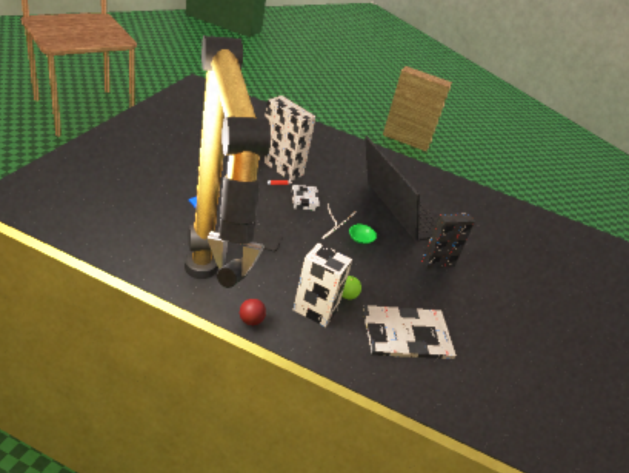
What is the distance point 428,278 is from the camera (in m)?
1.598

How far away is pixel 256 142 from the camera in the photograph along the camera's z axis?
901mm

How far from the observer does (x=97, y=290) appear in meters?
1.122

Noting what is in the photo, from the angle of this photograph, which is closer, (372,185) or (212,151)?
(212,151)

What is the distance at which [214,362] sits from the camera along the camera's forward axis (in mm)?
1096

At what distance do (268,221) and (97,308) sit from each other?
0.617 m

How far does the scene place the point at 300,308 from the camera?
4.592 feet

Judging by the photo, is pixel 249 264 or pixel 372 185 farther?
pixel 372 185

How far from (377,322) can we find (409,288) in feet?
0.608

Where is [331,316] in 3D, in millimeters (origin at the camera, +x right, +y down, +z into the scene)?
(42, 196, 1400)

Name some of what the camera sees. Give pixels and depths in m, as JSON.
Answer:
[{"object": "box", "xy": [305, 197], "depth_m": 1.739}, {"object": "book", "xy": [408, 333], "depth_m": 1.406}]

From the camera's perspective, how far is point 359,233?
1.688 metres

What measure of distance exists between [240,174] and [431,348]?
0.719 m

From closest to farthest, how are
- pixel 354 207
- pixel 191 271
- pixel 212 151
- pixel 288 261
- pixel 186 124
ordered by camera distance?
pixel 212 151 < pixel 191 271 < pixel 288 261 < pixel 354 207 < pixel 186 124

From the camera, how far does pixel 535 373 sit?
1.399 meters

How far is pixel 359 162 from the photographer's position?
200.2cm

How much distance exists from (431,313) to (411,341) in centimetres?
12.1

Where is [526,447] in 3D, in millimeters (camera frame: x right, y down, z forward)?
(462, 458, 1235)
